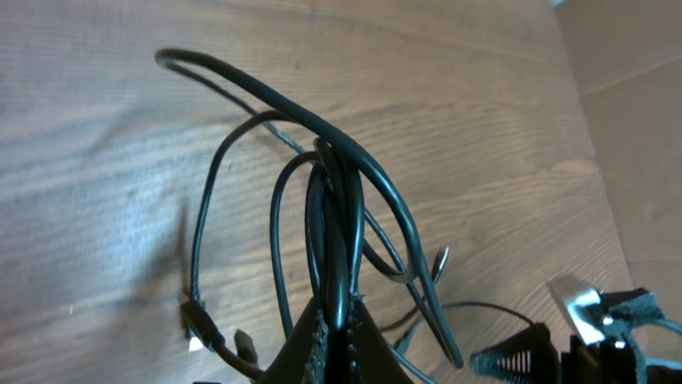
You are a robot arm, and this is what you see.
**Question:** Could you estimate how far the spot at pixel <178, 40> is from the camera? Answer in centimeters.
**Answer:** about 26.6 centimeters

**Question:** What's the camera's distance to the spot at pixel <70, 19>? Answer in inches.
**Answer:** about 8.9 inches

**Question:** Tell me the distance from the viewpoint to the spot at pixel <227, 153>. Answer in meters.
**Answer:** about 0.272 meters

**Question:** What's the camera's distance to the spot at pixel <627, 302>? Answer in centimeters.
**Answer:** about 24.3 centimeters

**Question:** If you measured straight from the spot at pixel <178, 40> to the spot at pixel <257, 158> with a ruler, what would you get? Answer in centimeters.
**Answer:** about 10.8 centimeters

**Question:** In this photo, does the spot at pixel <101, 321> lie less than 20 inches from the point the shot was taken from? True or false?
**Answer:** true

